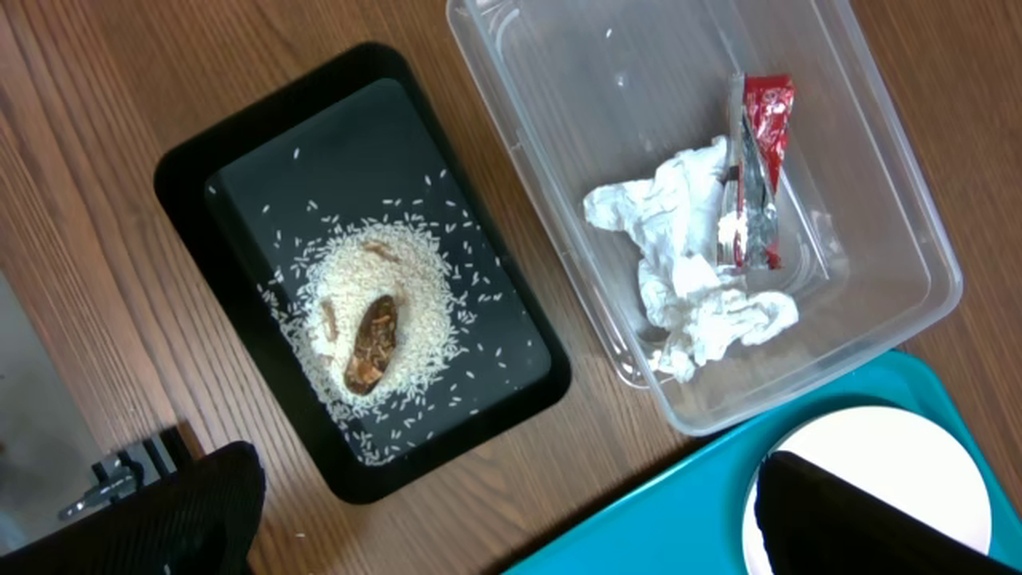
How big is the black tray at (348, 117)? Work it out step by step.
Real span ≈ 28.2 cm
Opposite edges: (265, 100), (461, 453)
Apparent span = sqrt((461 - 265)^2 + (453 - 100)^2) = 404 px
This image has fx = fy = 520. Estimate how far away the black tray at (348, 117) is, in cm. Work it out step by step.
Depth = focal length * real span / apparent span = 520 * 28.2 / 404 = 36.3 cm
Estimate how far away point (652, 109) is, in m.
0.377
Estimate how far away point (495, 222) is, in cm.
37.9
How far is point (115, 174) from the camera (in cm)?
36.6
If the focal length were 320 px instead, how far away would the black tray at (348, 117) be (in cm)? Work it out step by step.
Depth = focal length * real span / apparent span = 320 * 28.2 / 404 = 22.3 cm
